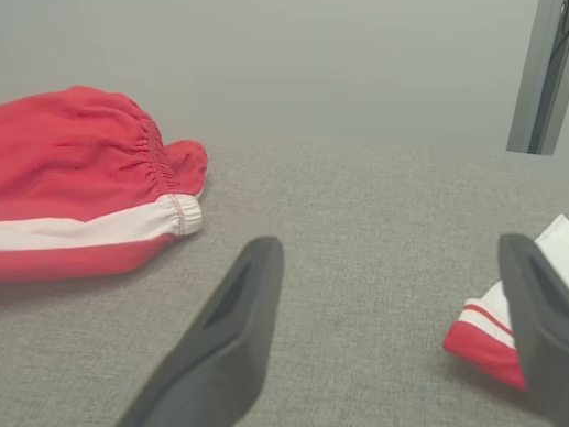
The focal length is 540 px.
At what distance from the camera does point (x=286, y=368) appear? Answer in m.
0.228
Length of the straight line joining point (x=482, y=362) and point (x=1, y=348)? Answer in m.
0.197
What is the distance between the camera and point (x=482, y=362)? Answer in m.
0.201
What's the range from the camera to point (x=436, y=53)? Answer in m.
0.662
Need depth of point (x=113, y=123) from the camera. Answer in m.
0.322
